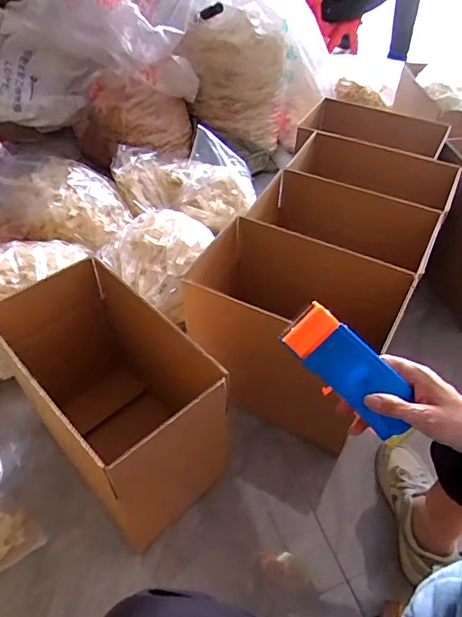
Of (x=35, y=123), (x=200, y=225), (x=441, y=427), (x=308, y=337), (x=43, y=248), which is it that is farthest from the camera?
(x=35, y=123)

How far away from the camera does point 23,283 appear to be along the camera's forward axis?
0.941m

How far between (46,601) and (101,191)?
91.7 centimetres

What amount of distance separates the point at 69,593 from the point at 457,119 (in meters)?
1.335

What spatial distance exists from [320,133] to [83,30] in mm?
986

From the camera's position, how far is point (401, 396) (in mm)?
431

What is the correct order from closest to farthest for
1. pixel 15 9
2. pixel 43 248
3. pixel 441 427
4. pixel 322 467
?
pixel 441 427
pixel 322 467
pixel 43 248
pixel 15 9

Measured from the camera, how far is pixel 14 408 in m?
0.945

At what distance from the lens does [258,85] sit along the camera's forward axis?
4.955 ft

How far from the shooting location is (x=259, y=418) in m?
0.942

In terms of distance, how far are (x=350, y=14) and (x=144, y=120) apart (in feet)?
4.118

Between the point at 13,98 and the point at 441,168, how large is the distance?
1.391 m

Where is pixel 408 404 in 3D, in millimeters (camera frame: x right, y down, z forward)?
(164, 89, 415)

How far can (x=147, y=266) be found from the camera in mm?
1040

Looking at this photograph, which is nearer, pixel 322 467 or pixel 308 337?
pixel 308 337

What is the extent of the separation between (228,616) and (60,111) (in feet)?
5.496

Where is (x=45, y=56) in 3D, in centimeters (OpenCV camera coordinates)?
(-64.9, -88.0, 156.5)

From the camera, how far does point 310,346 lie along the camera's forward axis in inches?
18.36

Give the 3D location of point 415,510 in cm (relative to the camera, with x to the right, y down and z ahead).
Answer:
(30.5, 33.3, 73.8)

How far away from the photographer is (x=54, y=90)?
1715 millimetres

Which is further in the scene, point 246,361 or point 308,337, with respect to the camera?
point 246,361

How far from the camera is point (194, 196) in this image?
125.4 centimetres

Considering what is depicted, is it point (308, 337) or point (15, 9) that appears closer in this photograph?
point (308, 337)
